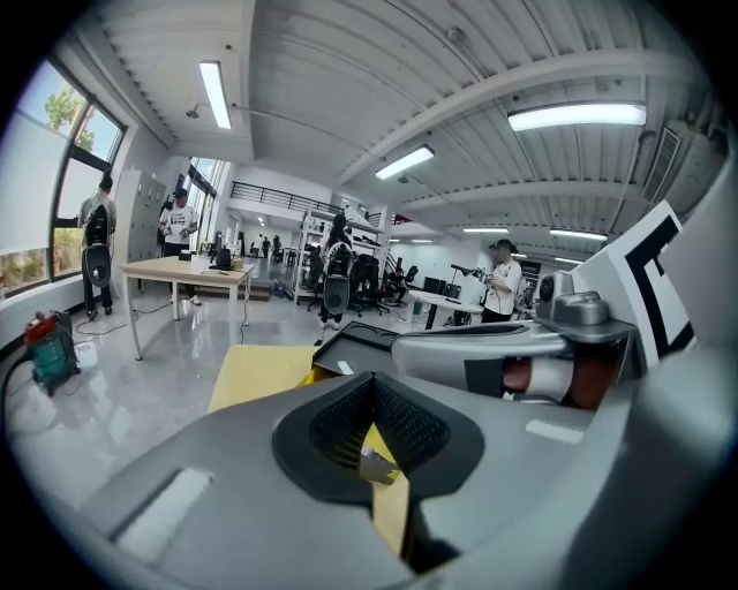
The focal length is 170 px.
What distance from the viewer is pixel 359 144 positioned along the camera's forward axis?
20.573 ft

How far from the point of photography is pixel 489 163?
5.858 m

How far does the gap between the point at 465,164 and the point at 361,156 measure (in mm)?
4973

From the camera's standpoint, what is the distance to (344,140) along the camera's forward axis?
6.017 m

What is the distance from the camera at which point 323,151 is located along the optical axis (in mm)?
6904

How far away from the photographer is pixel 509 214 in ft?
32.120

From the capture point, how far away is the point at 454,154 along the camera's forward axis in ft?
19.983

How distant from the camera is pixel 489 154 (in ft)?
17.654

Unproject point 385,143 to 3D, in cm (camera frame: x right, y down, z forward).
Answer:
(45.2, -626.9, 580.3)

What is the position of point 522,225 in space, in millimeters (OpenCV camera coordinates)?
(11359, -5401, 10419)

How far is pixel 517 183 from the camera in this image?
21.205 feet

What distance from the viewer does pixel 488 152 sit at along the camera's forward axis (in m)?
5.267

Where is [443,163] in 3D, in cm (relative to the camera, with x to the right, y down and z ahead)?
(329.7, -638.4, 685.4)
